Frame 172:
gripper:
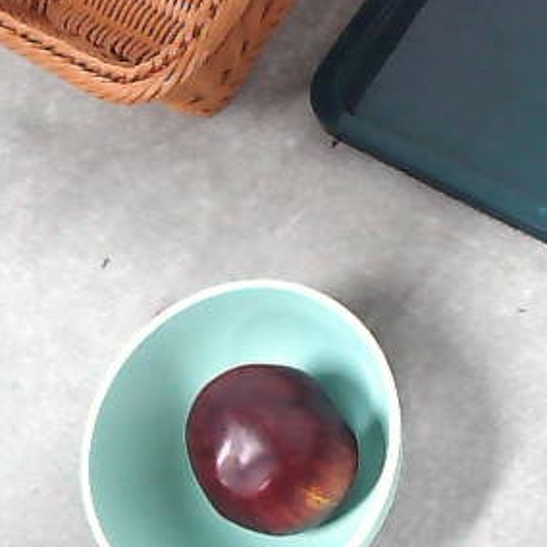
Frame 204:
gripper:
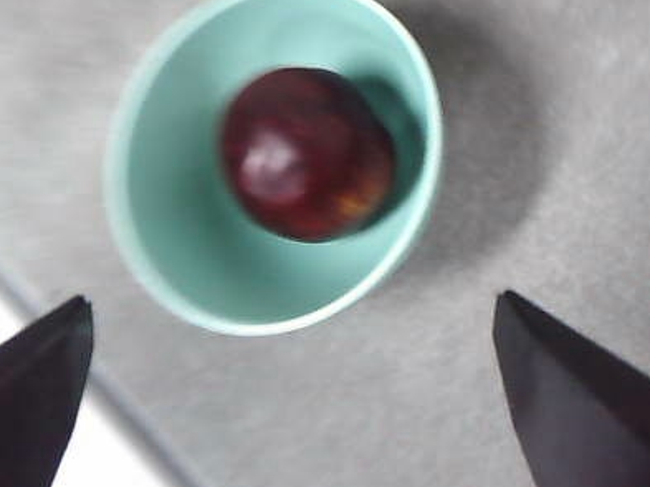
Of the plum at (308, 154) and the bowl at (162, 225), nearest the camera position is the plum.
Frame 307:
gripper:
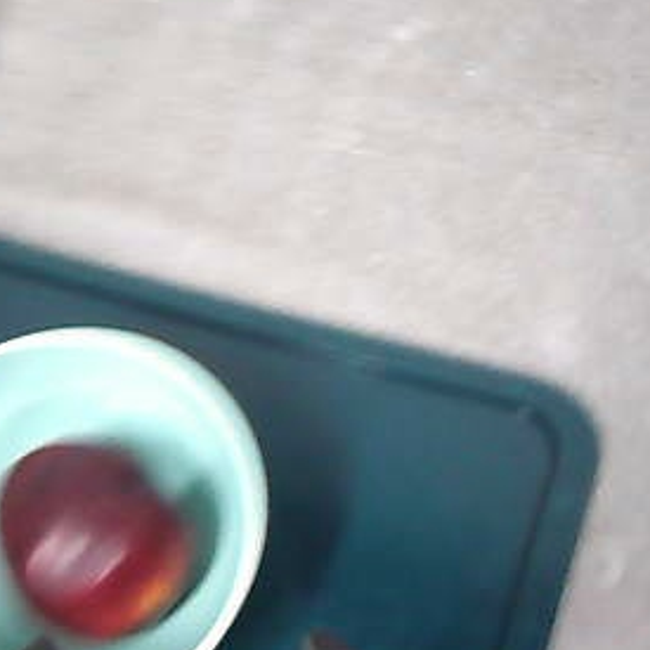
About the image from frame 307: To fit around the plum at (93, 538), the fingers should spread 6.0 centimetres.
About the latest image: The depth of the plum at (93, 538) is 29.8 centimetres.
